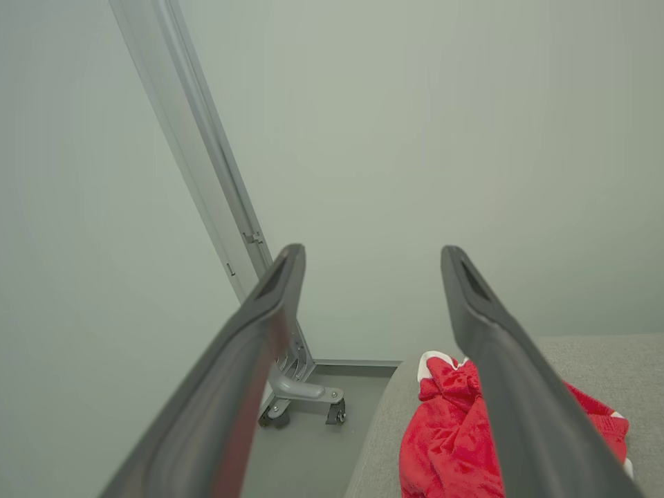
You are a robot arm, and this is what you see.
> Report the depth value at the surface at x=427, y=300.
78.3 centimetres
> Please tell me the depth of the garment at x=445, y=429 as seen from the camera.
33.1 centimetres
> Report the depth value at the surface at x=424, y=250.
73.7 centimetres
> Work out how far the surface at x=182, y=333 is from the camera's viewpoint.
75.6 centimetres
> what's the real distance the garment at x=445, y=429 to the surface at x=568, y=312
50.6 centimetres
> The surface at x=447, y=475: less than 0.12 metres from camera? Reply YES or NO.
NO
